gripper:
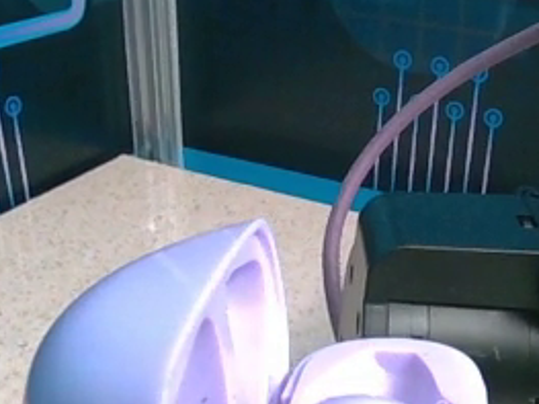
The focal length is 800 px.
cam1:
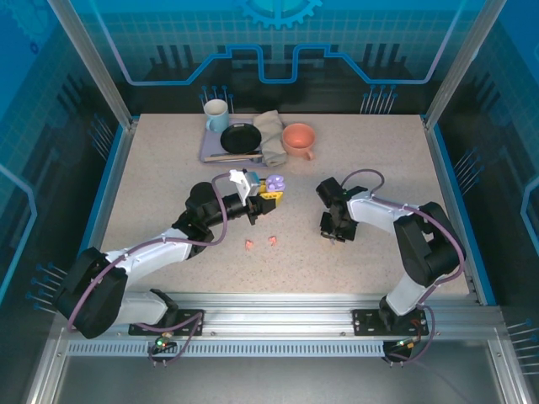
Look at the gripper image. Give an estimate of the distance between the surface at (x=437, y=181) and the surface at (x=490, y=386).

My estimate is 56.3 cm.

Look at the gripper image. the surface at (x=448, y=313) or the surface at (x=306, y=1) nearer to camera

Closer: the surface at (x=448, y=313)

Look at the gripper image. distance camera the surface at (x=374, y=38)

Estimated at 73.6 cm.

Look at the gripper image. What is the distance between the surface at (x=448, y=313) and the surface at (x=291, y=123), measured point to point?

I'd say 61.8 cm.

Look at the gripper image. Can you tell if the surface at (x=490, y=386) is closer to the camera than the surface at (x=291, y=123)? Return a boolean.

true

